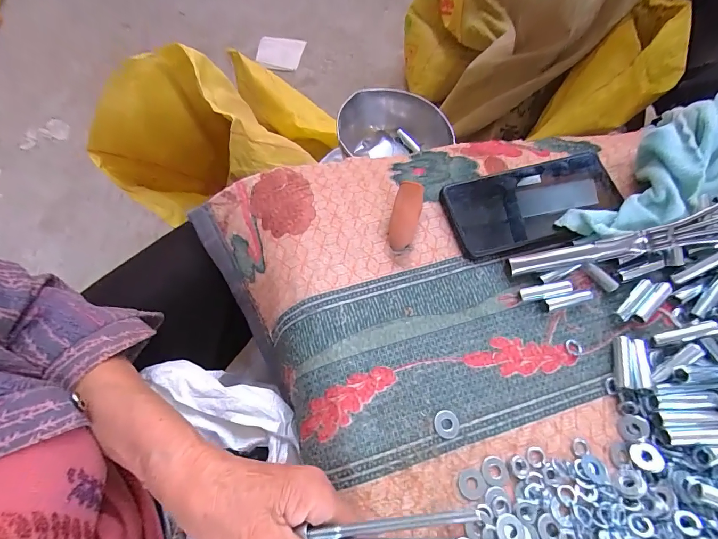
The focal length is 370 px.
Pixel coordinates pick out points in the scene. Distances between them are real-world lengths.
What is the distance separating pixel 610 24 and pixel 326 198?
0.57 m

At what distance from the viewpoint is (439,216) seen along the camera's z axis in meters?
0.34

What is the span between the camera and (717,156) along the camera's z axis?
1.051 ft

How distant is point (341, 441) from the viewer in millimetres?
261

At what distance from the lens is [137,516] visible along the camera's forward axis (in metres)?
0.27

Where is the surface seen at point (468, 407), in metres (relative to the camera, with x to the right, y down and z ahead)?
(0.082, 0.104, 0.277)

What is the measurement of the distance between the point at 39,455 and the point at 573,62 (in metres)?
0.83

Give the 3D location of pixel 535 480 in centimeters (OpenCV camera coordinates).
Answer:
(12.3, 14.7, 25.6)

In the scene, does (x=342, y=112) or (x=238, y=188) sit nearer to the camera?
(x=238, y=188)

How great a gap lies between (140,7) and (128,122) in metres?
0.84

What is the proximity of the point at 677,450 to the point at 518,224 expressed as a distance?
196 millimetres

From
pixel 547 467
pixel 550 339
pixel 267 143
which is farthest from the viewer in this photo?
pixel 267 143

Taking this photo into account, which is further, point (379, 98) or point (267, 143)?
point (267, 143)

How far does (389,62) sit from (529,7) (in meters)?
0.48

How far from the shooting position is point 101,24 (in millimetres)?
1187

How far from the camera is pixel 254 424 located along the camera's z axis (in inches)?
11.86

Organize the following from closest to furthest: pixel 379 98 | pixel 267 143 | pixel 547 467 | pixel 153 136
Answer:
pixel 547 467, pixel 379 98, pixel 267 143, pixel 153 136

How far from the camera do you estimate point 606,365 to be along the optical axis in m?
0.29

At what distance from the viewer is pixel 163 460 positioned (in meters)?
0.22

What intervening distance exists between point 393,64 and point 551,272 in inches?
38.07

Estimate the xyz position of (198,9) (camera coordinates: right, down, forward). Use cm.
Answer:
(-46.5, -75.3, 106.5)

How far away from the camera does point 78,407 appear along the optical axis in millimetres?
223

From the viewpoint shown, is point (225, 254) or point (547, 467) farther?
point (225, 254)
